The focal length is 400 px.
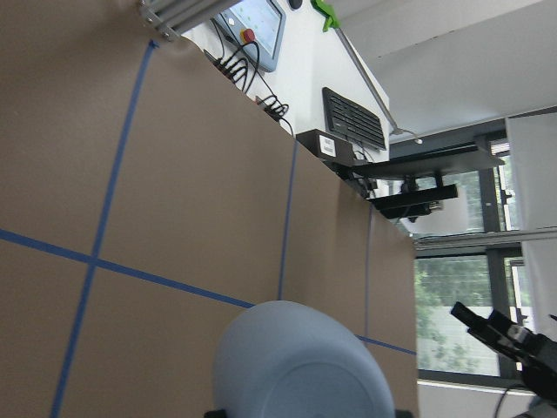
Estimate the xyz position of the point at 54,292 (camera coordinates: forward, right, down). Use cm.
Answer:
(47.1, -26.2, 9.5)

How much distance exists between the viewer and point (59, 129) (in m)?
0.50

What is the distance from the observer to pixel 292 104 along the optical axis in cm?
115.5

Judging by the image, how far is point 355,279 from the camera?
3.595 feet

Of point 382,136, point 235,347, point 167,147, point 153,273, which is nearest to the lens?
point 235,347

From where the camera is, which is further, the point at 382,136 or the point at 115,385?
the point at 382,136

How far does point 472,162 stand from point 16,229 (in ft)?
3.49

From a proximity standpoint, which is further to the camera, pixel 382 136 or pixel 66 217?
pixel 382 136

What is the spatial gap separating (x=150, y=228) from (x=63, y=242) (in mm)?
126

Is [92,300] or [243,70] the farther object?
[243,70]

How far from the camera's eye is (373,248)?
122.0cm

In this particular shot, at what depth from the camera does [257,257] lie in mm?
775

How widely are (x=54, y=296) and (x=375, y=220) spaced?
0.97m

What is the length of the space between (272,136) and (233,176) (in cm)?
17.0

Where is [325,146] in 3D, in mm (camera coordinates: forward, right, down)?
(1142, 131, -181)

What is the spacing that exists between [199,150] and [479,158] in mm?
757

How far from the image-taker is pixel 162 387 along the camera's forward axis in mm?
572

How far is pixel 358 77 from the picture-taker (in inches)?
62.28

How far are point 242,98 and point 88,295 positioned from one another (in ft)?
1.54

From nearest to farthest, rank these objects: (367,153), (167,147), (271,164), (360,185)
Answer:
(167,147)
(271,164)
(360,185)
(367,153)

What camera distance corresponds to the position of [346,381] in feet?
0.64

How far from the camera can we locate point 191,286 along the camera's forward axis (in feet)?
2.09

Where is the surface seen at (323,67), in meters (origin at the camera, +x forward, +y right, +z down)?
(1.342, 0.149, -0.476)
